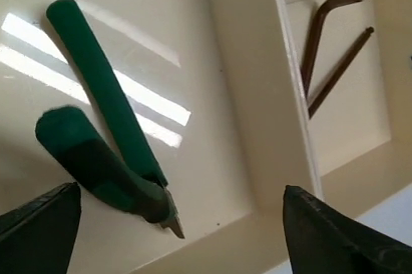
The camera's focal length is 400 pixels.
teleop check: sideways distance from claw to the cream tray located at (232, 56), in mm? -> Right 30mm.
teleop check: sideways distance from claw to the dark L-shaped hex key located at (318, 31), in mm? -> Right 100mm.
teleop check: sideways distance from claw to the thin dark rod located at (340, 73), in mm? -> Right 124mm.
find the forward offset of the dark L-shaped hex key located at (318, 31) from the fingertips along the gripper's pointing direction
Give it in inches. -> Roughly 7.2in.
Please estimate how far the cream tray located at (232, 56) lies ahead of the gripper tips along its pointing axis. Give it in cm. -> Roughly 13.3cm.
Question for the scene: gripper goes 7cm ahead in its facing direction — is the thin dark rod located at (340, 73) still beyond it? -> Yes.
